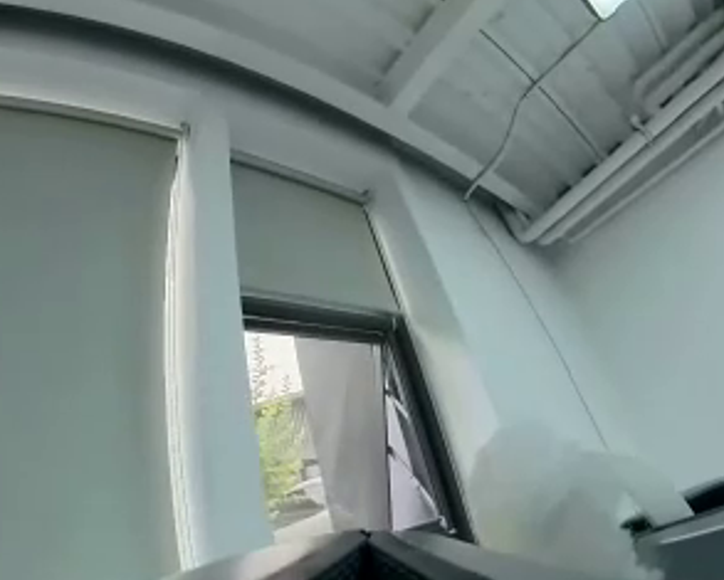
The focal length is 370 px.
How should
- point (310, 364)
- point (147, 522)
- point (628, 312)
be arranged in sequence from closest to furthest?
point (147, 522) → point (310, 364) → point (628, 312)

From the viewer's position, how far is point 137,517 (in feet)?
1.824

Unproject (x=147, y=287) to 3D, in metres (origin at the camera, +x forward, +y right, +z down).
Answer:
(0.873, -0.541, -0.019)

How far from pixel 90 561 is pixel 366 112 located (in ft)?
5.695

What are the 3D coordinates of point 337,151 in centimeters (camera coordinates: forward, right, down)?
(156.9, -10.3, -58.9)

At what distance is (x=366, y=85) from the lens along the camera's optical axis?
5.478ft

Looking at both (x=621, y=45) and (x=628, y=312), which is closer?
(x=621, y=45)

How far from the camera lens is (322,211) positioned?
1.547 meters

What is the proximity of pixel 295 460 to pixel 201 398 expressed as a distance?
633 mm

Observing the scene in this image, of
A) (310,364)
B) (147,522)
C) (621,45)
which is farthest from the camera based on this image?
(621,45)

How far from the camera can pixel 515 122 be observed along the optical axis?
6.482 ft

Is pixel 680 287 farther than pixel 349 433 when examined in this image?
Yes

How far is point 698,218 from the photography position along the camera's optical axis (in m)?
1.845

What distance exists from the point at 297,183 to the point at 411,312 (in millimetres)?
718

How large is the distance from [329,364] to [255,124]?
94.8cm

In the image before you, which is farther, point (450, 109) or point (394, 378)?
point (450, 109)

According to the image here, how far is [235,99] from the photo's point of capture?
4.324 ft

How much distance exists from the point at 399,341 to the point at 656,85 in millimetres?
2186

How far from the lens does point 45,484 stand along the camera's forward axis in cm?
49.7

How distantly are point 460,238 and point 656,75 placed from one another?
164.0 cm

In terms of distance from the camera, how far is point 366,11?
140.1cm

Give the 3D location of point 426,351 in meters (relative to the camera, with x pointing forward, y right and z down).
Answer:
(1.334, 0.235, 0.223)

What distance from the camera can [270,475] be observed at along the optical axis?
3.377 feet
